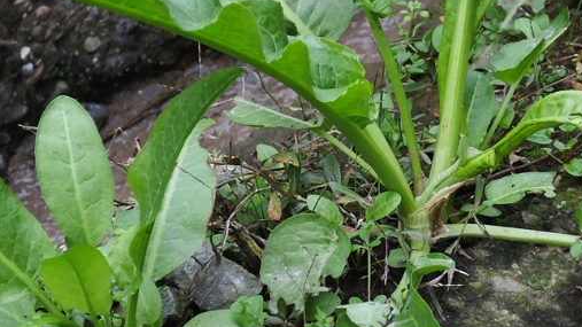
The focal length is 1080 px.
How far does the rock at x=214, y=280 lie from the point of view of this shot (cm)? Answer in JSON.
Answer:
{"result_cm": 75.7}
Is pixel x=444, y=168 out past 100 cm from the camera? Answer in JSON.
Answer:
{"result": false}
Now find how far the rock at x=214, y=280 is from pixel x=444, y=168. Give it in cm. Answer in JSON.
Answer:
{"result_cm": 18.0}
